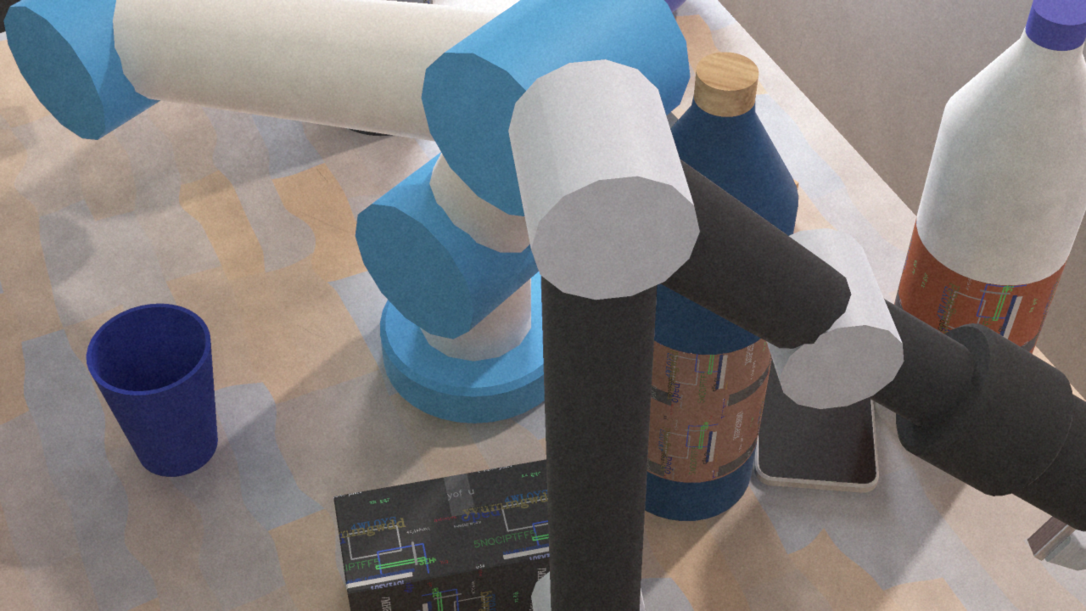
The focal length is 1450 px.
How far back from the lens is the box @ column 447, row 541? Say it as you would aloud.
Seventy-nine centimetres

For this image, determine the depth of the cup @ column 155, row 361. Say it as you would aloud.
Ninety-one centimetres

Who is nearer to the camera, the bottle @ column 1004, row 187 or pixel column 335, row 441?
The bottle @ column 1004, row 187

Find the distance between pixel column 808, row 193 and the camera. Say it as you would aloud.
One hundred nine centimetres

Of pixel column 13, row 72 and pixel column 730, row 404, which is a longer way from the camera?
Pixel column 13, row 72

